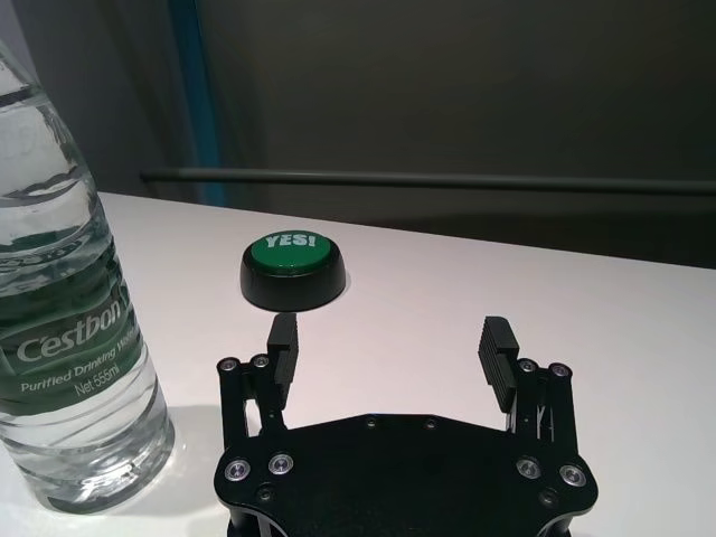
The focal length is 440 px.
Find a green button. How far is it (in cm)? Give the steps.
Pixel: (293, 270)
Edge pixels: (241, 271), (345, 271)
Apparent size = 345 − 241 = 104 px
Actual size ≈ 8.3 cm
Distance from the camera = focal length × actual size ÷ apparent size = 440 × 8.3 ÷ 104 = 35.1 cm
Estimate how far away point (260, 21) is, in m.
0.80
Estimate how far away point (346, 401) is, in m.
0.27
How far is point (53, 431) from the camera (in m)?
0.17
